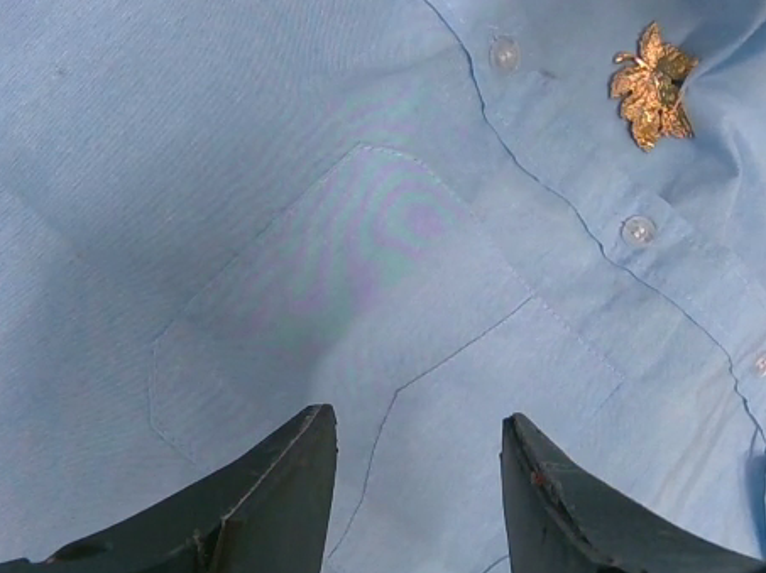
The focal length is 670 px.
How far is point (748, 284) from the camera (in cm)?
24.4
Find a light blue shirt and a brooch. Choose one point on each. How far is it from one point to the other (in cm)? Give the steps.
Light blue shirt: pixel (232, 181), depth ≈ 18.0 cm
Brooch: pixel (650, 78), depth ≈ 23.8 cm
Offset across the image ≈ 14.2 cm
Depth offset = 23.8 - 18.0 = 5.8 cm
Total distance = sqrt(offset across the image^2 + depth offset^2) = sqrt(14.2^2 + 5.8^2) = 15.3 cm
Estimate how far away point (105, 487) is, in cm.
17.2
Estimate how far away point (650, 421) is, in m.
0.246
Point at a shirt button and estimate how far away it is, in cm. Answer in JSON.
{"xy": [503, 49], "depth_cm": 21.0}
